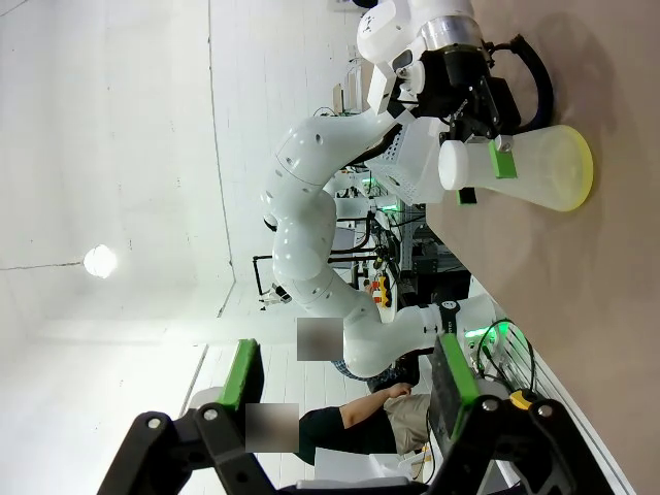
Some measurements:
In this photo, of point (396,271) and point (67,174), the one closer to the camera is point (396,271).
In this photo, of point (140,56) and point (235,453), the one closer to the camera is point (235,453).
In this photo, of point (65,310) and point (566,41), the one closer to the camera is point (566,41).
Between point (566,41) and point (235,453), the distance is 50cm.
